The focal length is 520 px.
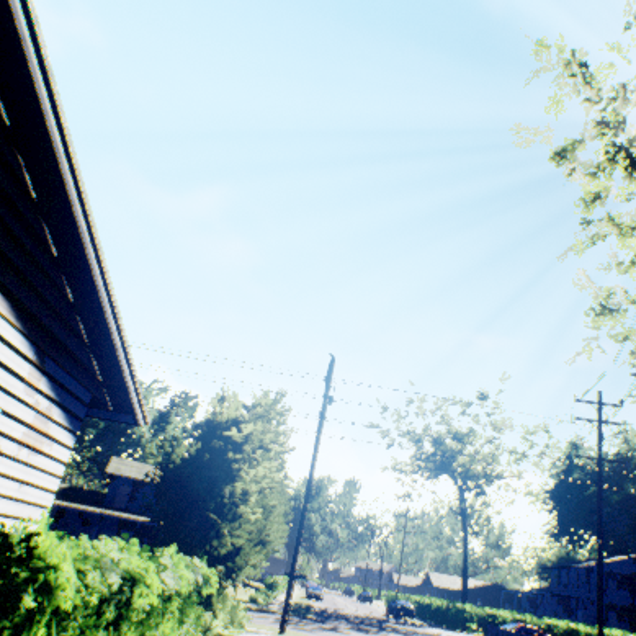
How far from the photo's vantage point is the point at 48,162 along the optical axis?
631 centimetres

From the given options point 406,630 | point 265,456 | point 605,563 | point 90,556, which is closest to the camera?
point 90,556

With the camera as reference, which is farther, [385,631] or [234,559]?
[385,631]

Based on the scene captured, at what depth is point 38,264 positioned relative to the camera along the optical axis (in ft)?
22.5

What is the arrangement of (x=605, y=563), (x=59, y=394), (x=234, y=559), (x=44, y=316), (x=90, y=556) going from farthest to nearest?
(x=605, y=563) → (x=234, y=559) → (x=59, y=394) → (x=44, y=316) → (x=90, y=556)

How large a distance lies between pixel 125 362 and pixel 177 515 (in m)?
5.26

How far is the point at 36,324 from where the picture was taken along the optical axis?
696cm

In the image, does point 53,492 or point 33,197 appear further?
point 53,492

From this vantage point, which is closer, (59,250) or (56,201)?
(56,201)

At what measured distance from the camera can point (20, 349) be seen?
6.68 metres

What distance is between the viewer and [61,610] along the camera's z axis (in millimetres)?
4830

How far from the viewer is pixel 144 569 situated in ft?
22.1

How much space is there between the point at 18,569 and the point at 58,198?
169 inches

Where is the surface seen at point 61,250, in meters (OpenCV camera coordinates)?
(-3.29, -0.80, 7.17)

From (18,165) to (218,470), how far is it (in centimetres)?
899

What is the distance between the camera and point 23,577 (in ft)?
13.3

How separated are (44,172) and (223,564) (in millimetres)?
10047

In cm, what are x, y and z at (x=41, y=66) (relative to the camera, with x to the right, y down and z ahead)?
(-264, -236, 559)

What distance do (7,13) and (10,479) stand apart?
5.15 m

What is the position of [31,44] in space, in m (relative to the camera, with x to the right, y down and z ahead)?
(-2.65, -2.49, 5.47)

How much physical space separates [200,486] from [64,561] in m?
7.84

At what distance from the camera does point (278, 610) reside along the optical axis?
1199 inches

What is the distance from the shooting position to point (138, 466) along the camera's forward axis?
50319 millimetres
